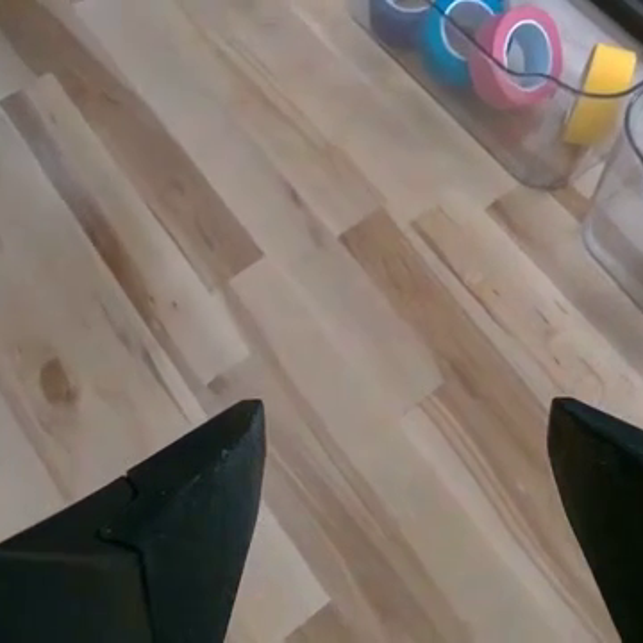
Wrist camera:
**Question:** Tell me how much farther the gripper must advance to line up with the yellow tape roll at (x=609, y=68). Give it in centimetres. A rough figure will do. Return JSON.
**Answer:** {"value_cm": 28}

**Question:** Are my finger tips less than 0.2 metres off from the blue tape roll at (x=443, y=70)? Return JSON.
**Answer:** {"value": false}

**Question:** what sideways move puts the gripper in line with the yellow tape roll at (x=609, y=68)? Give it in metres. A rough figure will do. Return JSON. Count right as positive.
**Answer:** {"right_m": 0.14}

